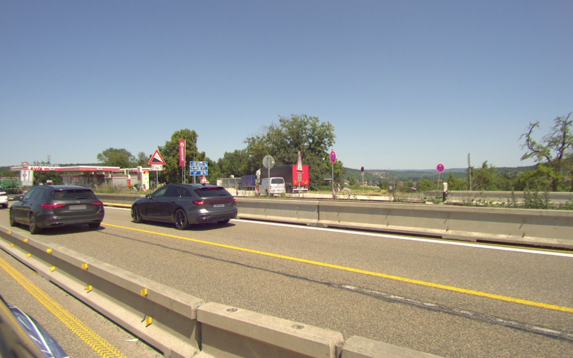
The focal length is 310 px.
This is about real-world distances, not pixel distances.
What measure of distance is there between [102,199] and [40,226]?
1648mm

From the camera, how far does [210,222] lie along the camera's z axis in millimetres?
9055

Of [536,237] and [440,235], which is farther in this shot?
[440,235]

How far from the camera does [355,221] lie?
9219 millimetres

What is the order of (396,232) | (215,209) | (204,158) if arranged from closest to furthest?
(396,232) < (215,209) < (204,158)

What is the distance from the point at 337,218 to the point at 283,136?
47.6m

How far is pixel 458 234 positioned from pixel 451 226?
0.24 metres

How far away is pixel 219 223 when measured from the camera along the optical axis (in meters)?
9.26

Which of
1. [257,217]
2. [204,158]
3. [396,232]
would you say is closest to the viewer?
[396,232]

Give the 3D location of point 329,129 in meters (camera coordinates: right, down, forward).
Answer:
(8.81, -9.80, 63.14)

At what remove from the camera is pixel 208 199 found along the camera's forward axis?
921 centimetres

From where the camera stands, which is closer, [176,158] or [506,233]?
[506,233]

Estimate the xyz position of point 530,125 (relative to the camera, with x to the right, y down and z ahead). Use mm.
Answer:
(28110, -5969, 36057)

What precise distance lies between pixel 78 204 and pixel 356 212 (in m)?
7.99

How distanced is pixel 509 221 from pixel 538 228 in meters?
0.53

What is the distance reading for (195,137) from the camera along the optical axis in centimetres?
5664

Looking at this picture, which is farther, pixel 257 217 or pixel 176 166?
pixel 176 166

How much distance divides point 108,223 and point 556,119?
45.0 metres

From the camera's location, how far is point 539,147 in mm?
35450

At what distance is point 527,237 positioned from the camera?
6.73 metres

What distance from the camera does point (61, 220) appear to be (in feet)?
27.8

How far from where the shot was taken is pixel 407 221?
27.3ft

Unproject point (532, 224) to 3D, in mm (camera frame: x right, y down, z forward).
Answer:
(5300, 950, 6753)
